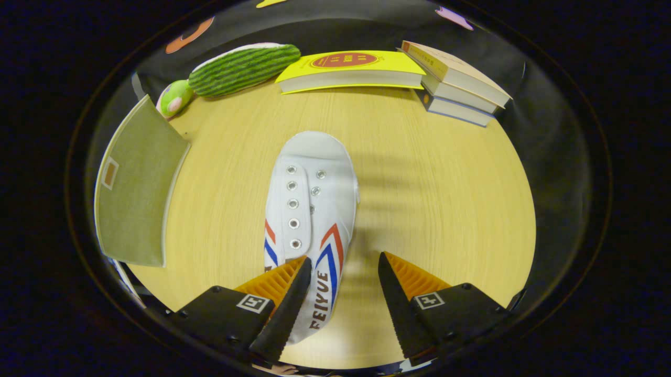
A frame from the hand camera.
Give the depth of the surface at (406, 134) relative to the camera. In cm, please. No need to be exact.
24

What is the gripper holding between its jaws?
Nothing, the jaws are open.

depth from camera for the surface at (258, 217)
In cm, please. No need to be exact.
17

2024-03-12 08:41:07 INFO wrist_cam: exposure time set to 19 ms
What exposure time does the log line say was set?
The exposure time was set to 19 ms.

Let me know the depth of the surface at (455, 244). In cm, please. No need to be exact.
16

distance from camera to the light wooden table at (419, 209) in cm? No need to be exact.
18

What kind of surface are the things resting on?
They are resting on a light wood-grain surface.

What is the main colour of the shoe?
The shoe is mainly white.

